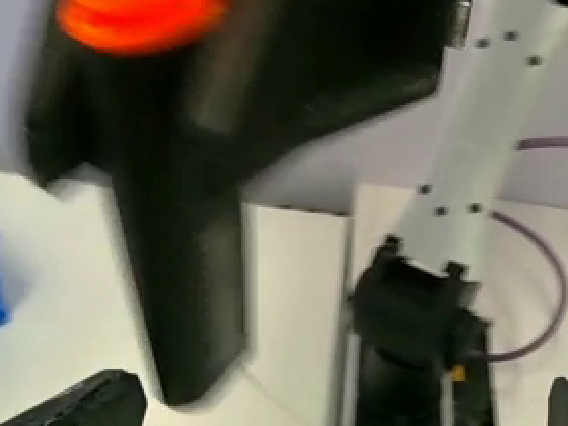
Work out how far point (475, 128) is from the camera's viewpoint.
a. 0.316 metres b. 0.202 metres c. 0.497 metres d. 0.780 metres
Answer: c.
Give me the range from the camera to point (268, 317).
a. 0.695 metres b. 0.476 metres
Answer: a.
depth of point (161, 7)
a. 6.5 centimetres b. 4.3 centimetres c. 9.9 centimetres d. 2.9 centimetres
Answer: c.
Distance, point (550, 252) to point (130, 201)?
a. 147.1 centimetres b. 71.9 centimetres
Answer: b.
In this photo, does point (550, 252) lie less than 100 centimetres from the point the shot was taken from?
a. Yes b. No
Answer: a.
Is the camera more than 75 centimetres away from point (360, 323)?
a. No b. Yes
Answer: a.
